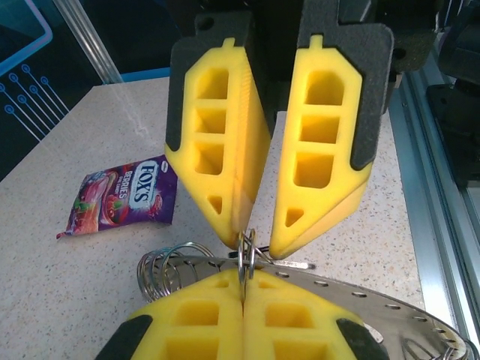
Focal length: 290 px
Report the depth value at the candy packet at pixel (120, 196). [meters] About 0.407 m.
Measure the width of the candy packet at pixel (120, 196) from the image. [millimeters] About 149 mm.
